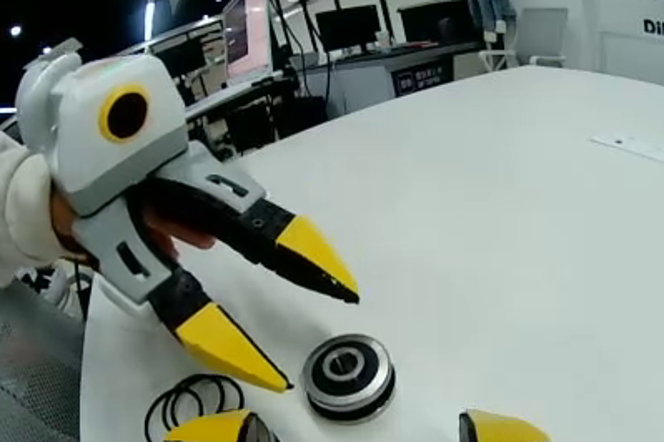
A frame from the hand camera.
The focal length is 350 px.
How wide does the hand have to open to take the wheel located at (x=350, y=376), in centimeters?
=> 4.1
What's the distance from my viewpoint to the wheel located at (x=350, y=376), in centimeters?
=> 14.5
